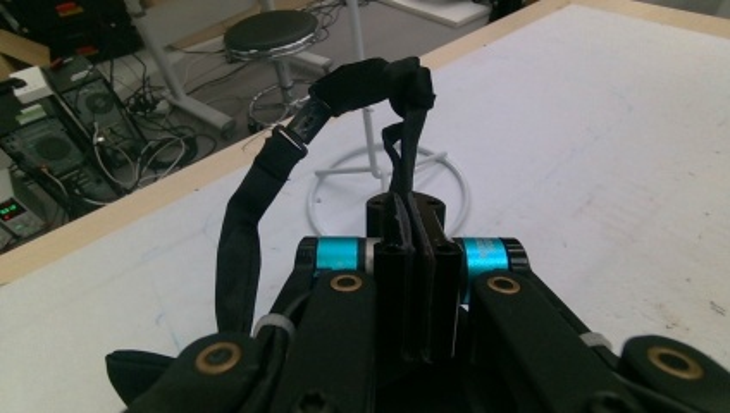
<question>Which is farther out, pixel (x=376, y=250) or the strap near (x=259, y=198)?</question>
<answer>strap near (x=259, y=198)</answer>
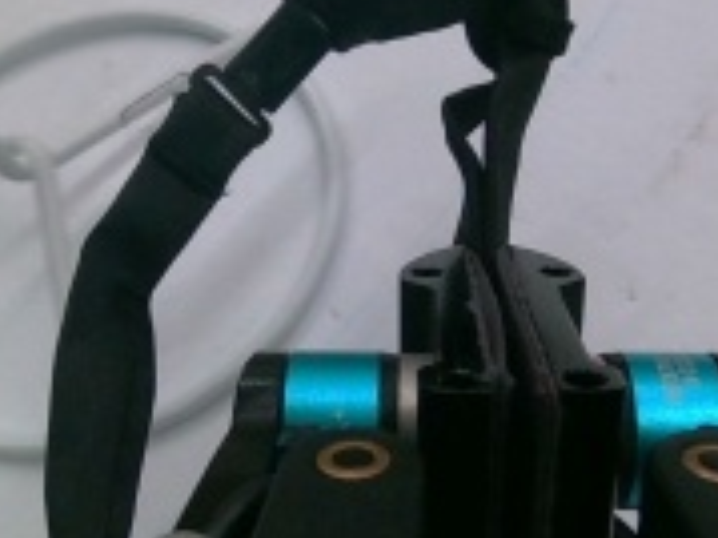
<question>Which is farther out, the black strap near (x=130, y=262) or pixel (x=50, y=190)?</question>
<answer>pixel (x=50, y=190)</answer>
